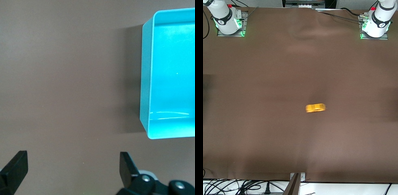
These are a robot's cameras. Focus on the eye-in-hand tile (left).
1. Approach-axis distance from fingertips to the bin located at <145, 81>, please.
About 11.6 inches.
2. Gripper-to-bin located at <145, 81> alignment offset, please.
7.3 inches to the right, 2.9 inches up.
